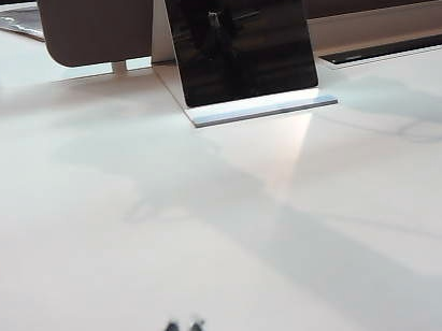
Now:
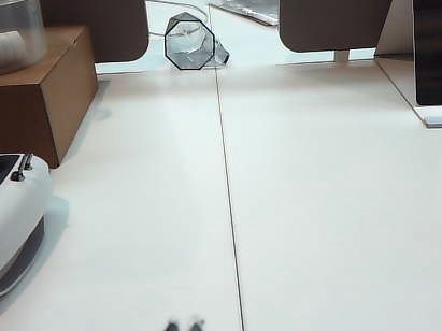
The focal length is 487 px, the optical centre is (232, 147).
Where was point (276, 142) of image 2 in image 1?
[46, 163]
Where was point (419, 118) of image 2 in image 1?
[189, 120]
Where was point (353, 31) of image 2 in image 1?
[125, 42]
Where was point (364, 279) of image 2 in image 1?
[125, 287]
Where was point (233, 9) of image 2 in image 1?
[6, 26]
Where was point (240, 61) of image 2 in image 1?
[11, 82]
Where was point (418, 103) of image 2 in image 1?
[188, 106]
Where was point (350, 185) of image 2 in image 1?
[119, 195]
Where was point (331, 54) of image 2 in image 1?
[108, 66]
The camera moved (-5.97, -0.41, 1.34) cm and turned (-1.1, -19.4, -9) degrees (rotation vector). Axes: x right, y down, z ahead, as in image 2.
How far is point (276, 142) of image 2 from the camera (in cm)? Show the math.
Same point in image 1: (46, 163)
Lens distortion: small
Without the rotation = (46, 163) rotated by (1.1, 19.4, 9) degrees = (219, 138)
Disparity in x = 219 − 276 = -57 px
Pixels from centre = 219 − 232 = -13 px
Depth = (focal length × move right − pixels from centre × move ahead) / disparity = (487 × (-5.97) − (-13) × 1.34) / (-57) = (-2907.39 − (-17.42)) / (-57) = -2889.97 / (-57) = 50.7 cm
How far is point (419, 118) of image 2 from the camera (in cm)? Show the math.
Same point in image 1: (189, 120)
Lens distortion: small
Without the rotation = (189, 120) rotated by (1.1, 19.4, 9) degrees = (362, 116)
Disparity in x = 362 − 419 = -57 px
Pixels from centre = 362 − 232 = 130 px
Depth = (focal length × move right − pixels from centre × move ahead) / disparity = (487 × (-5.97) − 130 × 1.34) / (-57) = (-2907.39 − 174.2) / (-57) = -3081.59 / (-57) = 54.1 cm
